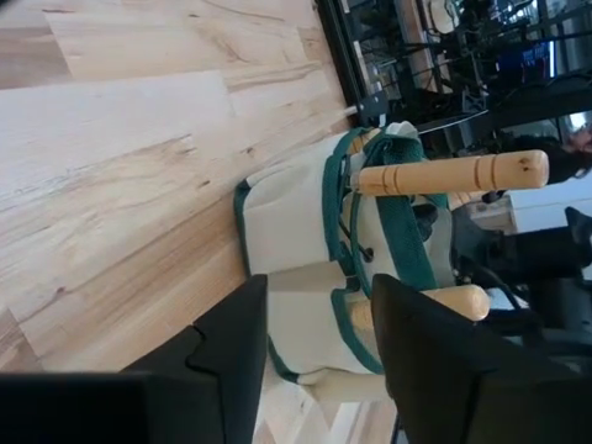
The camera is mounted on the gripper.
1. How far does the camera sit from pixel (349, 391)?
~0.315 metres
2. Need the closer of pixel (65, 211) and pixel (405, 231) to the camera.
pixel (65, 211)
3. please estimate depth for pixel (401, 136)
~0.264 metres
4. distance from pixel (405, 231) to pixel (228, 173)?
~0.161 metres
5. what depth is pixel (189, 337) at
~0.069 metres
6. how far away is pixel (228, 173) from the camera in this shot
~0.344 metres
